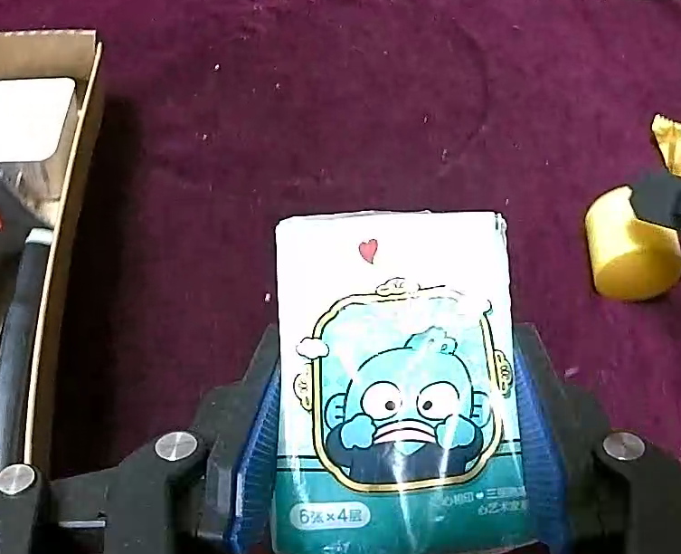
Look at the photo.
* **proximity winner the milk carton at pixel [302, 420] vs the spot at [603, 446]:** not in the image
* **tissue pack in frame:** yes
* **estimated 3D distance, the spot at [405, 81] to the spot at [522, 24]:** 133 millimeters
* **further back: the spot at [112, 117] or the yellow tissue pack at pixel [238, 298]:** no yellow tissue pack in this image
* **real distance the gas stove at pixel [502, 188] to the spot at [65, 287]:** not found
